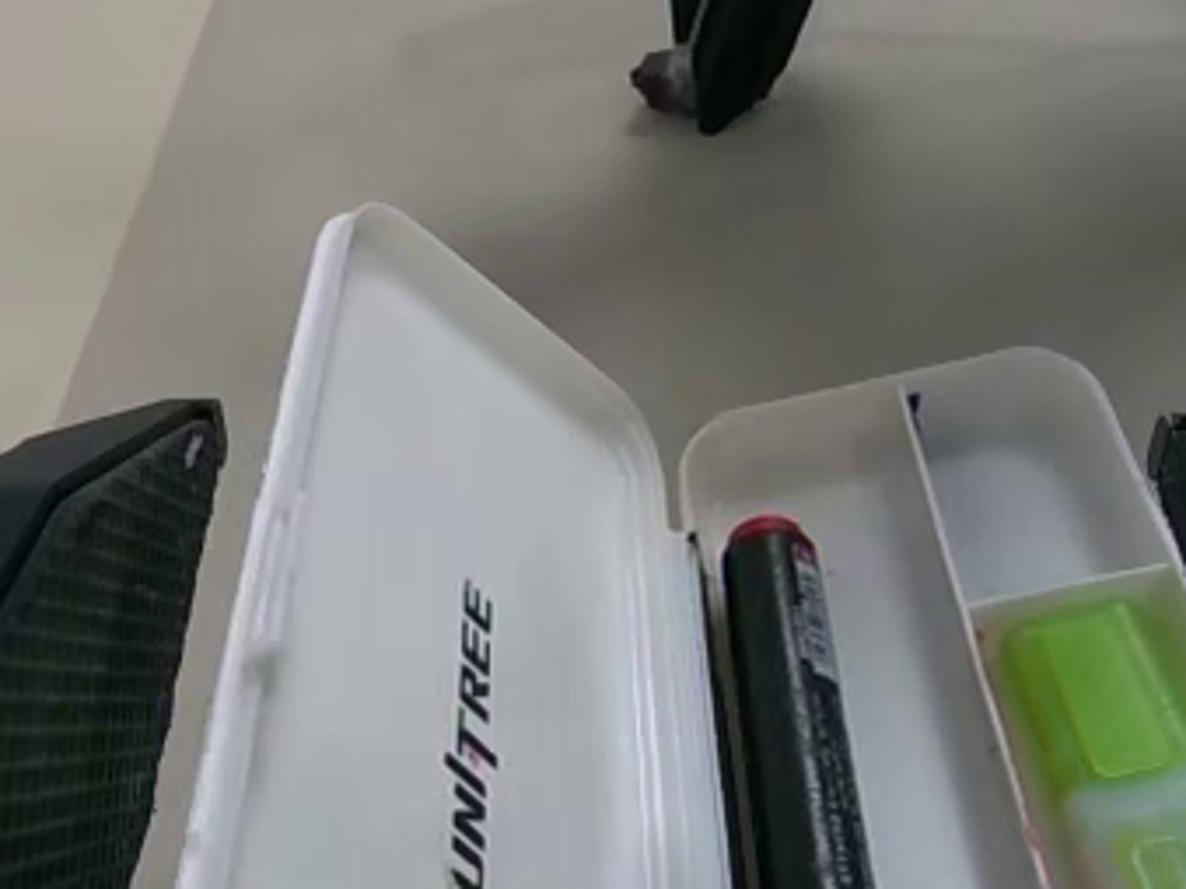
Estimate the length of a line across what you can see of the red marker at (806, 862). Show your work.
Actual size ~ 1.6 cm
Edge pixels: (760, 869), (864, 854)
Size in the image = sqrt((864 - 760)**2 + (869 - 854)**2) = 105 px
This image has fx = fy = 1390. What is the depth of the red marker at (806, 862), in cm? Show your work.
Distance = focal length * actual size / size in the image = 1390 * 1.6 / 105 = 21.2 cm
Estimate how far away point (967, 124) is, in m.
0.364
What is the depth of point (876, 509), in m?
0.274
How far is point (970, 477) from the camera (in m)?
0.274
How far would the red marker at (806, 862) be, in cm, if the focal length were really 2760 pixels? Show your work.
Distance = focal length * actual size / size in the image = 2760 * 1.6 / 105 = 42.1 cm
